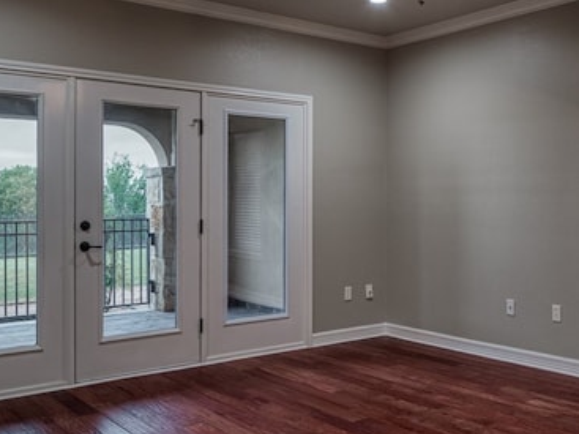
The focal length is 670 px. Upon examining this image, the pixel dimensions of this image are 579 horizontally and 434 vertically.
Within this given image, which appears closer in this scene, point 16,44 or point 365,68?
point 16,44

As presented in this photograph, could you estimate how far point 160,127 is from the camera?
5.06 m

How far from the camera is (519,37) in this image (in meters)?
4.98

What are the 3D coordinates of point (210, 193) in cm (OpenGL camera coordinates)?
(-60, 19, -527)

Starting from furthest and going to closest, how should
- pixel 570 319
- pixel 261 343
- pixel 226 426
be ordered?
1. pixel 261 343
2. pixel 570 319
3. pixel 226 426

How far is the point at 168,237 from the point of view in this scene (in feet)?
16.7

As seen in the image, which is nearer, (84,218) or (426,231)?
(84,218)

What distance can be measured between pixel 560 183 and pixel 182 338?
120 inches

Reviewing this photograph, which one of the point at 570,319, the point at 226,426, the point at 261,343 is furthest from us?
the point at 261,343

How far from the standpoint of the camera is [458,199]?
217 inches

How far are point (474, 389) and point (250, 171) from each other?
8.01 feet

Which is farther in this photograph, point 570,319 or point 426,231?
point 426,231

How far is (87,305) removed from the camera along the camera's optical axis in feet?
15.7

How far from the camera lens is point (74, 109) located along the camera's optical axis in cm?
470

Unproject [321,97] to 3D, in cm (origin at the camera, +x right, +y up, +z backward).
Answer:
(28, 106, -584)

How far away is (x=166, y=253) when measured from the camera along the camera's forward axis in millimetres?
5087

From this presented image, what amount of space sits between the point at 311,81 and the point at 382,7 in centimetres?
94

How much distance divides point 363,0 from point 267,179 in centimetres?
163

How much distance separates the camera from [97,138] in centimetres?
479

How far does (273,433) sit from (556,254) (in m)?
2.46

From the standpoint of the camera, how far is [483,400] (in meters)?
4.16

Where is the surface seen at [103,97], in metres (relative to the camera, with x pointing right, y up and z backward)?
(-1.29, 0.84, -4.81)

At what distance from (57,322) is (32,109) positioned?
1.43 meters
